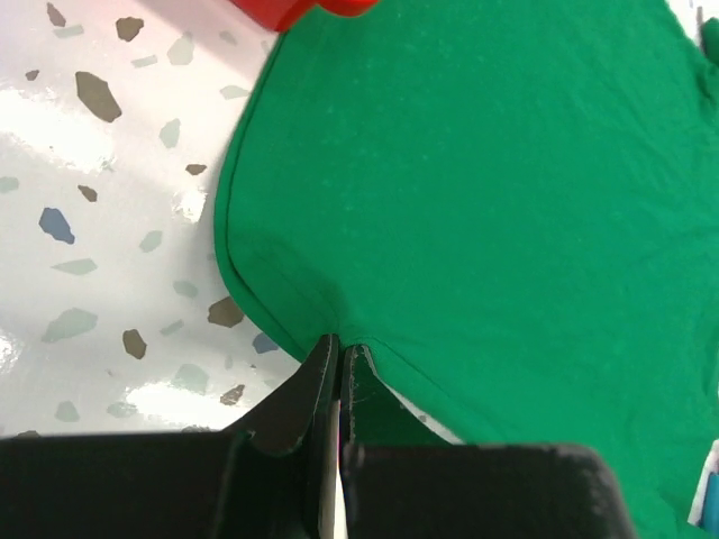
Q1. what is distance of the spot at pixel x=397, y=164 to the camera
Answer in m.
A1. 0.257 m.

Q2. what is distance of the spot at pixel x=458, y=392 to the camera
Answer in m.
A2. 0.297 m.

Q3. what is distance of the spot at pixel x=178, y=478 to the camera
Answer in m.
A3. 0.031 m.

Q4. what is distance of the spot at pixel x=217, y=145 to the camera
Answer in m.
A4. 0.206 m.

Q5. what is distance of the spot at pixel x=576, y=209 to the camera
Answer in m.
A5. 0.351 m.

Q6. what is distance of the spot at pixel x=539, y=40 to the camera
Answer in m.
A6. 0.318 m.

